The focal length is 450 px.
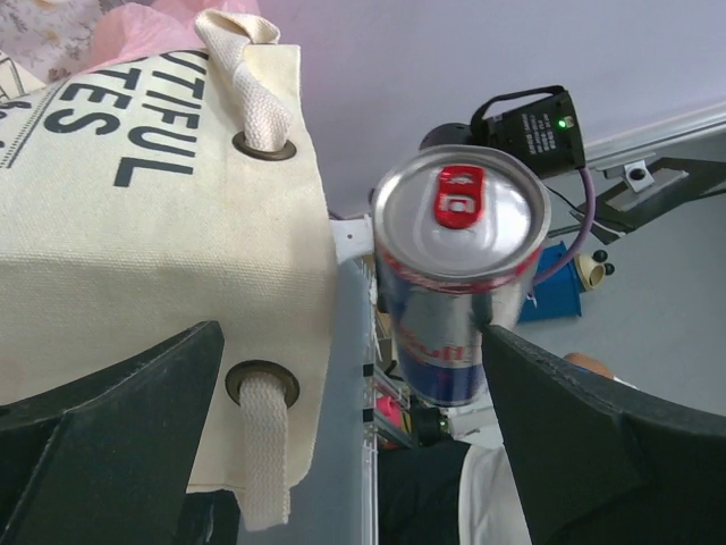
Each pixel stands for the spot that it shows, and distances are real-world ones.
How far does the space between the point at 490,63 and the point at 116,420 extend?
777 millimetres

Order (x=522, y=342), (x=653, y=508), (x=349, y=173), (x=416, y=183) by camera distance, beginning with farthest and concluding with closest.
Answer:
(x=349, y=173) → (x=416, y=183) → (x=522, y=342) → (x=653, y=508)

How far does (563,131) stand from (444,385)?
0.204 metres

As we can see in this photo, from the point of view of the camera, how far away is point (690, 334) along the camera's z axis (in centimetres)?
228.6

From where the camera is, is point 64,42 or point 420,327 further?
point 64,42

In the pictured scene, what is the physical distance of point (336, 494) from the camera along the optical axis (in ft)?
2.628

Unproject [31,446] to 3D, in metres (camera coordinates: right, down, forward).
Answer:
(-0.046, 0.024, 0.062)

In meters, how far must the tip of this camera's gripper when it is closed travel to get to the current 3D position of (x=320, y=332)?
0.018

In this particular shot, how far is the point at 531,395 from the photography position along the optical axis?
10.6 cm

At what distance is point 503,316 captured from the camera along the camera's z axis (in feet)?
0.491

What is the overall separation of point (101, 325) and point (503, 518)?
997mm

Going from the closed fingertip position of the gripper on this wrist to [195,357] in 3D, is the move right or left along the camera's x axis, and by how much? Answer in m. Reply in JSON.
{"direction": "left", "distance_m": 0.043}

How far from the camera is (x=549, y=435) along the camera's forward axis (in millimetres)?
96

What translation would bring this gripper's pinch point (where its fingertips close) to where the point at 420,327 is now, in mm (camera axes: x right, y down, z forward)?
(25, 0, 8)

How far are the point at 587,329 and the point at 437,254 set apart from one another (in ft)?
9.218

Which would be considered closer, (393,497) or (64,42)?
(64,42)

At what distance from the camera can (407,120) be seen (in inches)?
31.72

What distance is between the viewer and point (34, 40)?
446mm

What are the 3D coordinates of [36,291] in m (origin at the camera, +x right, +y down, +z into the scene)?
(-0.099, 0.005, 0.138)

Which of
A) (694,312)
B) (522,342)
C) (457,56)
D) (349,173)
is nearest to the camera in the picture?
(522,342)

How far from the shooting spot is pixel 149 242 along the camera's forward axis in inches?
5.70

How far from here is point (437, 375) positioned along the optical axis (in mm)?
185

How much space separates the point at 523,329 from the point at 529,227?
2.836 meters

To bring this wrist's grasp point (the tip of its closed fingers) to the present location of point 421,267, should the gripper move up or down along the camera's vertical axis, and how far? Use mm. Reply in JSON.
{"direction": "up", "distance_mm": 21}

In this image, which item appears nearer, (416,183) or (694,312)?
(416,183)

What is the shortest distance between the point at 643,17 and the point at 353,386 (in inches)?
32.74

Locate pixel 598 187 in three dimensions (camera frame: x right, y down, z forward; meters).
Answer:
(0.506, -0.183, 0.913)
